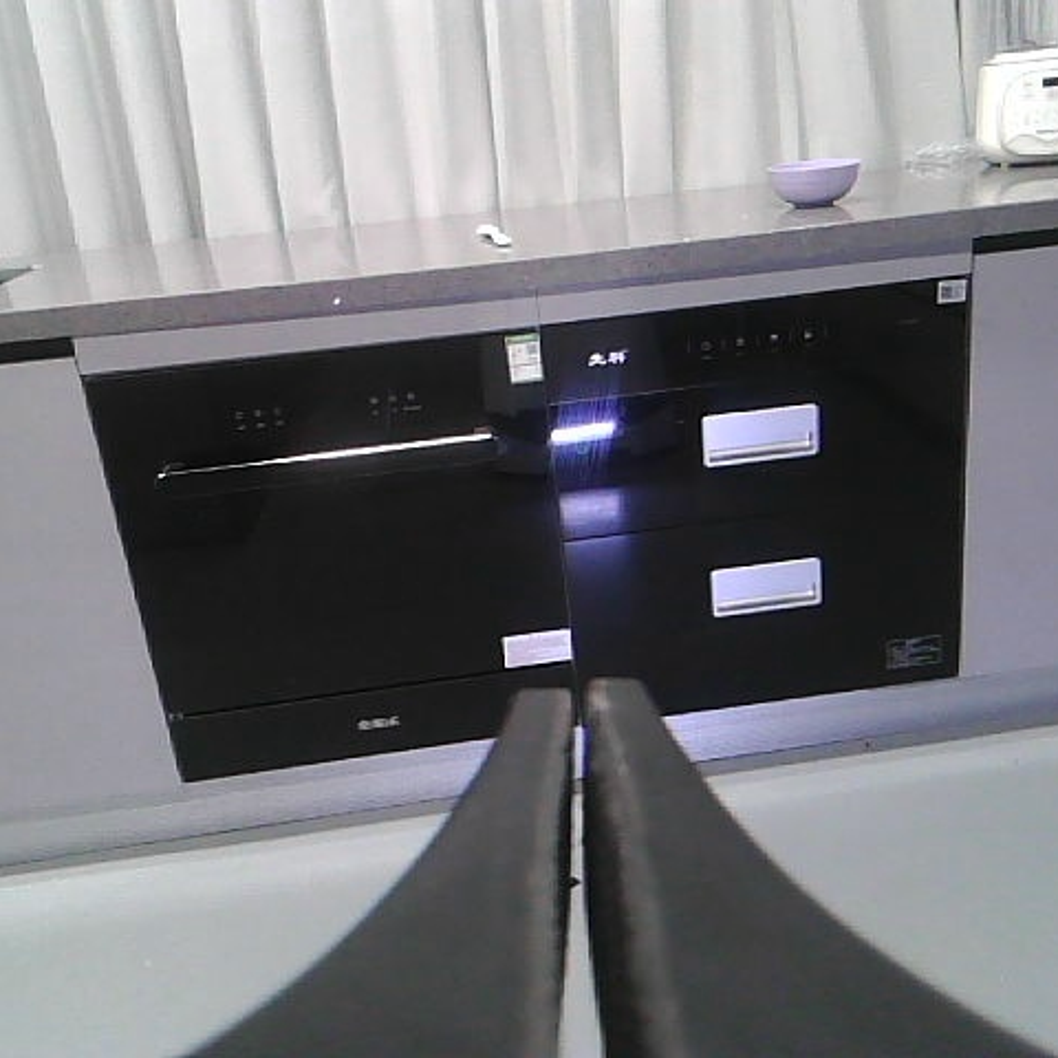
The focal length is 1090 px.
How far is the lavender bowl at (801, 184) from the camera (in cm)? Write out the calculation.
Physical span ≈ 11.8 cm
Edge pixels: (770, 184), (854, 184)
Apparent span = 854 - 770 = 84 px
Depth = focal length · physical span / apparent span = 1090 · 11.8 / 84 = 153.1 cm
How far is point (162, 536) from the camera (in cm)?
147.2
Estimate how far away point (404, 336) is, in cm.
142.2
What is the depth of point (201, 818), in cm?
164.7
